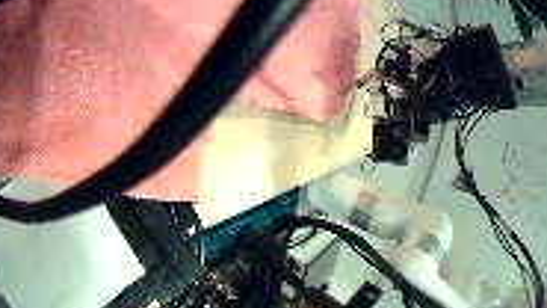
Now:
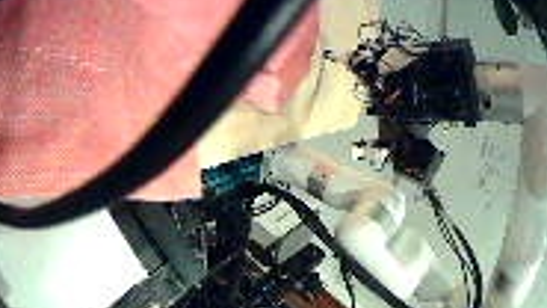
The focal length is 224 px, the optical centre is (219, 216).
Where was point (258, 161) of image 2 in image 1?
[296, 193]
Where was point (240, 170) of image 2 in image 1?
[278, 203]
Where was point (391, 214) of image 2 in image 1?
[439, 241]
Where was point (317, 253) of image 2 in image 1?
[376, 292]
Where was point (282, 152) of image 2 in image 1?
[321, 183]
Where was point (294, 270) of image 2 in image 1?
out of view
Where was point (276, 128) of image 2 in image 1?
[312, 156]
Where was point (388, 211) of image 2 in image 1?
[436, 239]
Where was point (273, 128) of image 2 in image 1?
[309, 156]
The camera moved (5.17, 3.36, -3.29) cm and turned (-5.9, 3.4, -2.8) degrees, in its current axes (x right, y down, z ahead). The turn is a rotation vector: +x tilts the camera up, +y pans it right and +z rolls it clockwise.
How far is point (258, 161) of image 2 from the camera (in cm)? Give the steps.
In image 1: (296, 193)
Lens distortion: small
With the camera's turn undone = (296, 193) rotated by (5.9, -3.4, 2.8) degrees = (284, 173)
Disparity in x = 284 - 258 = 26 px
Pixels from centre = 284 - 219 = 65 px
Depth = (focal length · move right - pixels from centre · move ahead) / disparity = (224 · 5.17 - 65 · (-3.29)) / 26 = (1158.08 - (-213.85)) / 26 = 1371.93 / 26 = 52.8 cm
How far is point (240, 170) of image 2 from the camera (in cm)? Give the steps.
In image 1: (278, 203)
Lens distortion: small
With the camera's turn undone = (278, 203) rotated by (5.9, -3.4, 2.8) degrees = (266, 183)
Disparity in x = 266 - 240 = 26 px
Pixels from centre = 266 - 219 = 47 px
Depth = (focal length · move right - pixels from centre · move ahead) / disparity = (224 · 5.17 - 47 · (-3.29)) / 26 = (1158.08 - (-154.63)) / 26 = 1312.71 / 26 = 50.5 cm
